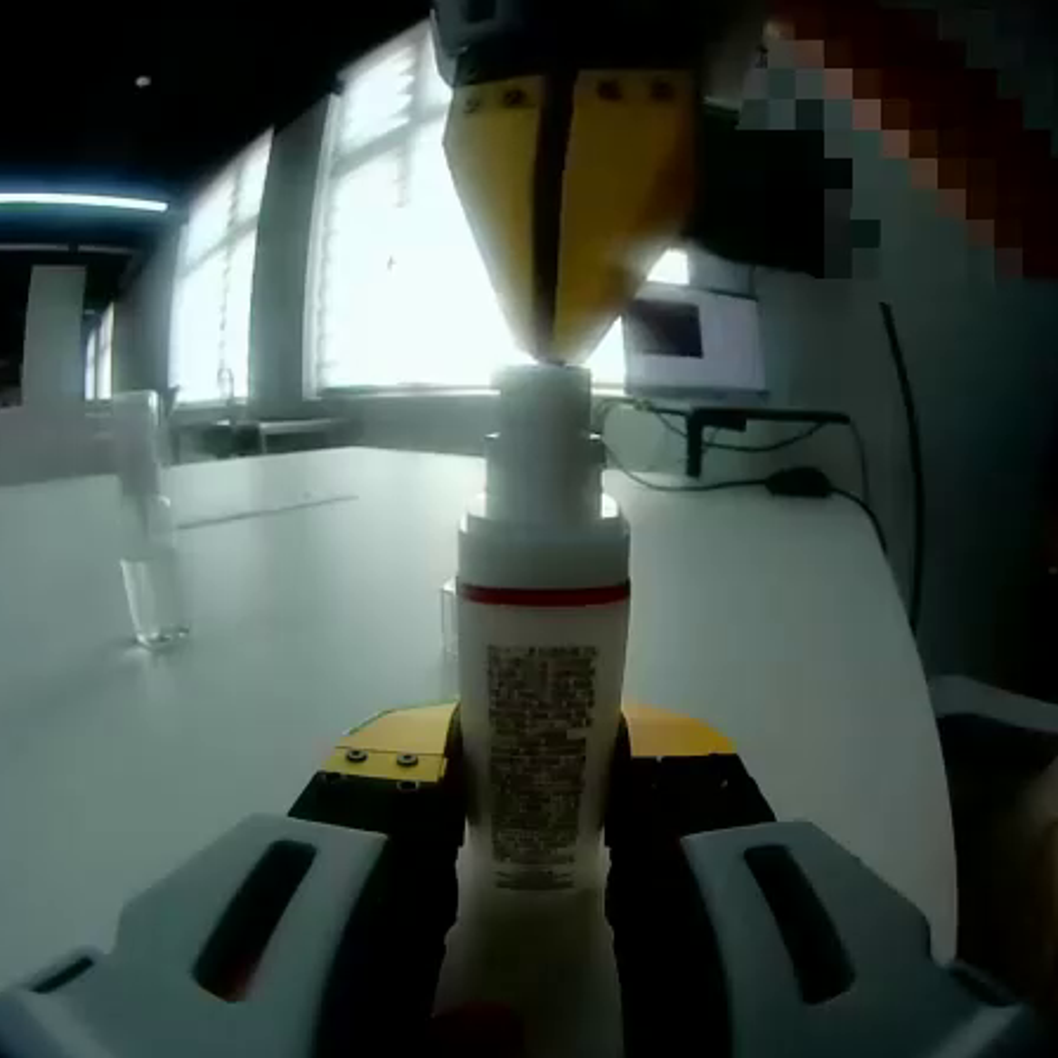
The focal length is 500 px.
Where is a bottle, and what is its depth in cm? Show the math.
Location: (544, 591)
Edges: (456, 627), (627, 627)
Span in the image = 627 - 456 = 171 px
Physical span: about 2.8 cm
Distance = focal length * physical span / span in the image = 500 * 2.8 / 171 = 8.2 cm
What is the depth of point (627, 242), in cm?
7.7
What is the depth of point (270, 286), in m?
2.26
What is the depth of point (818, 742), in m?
0.13
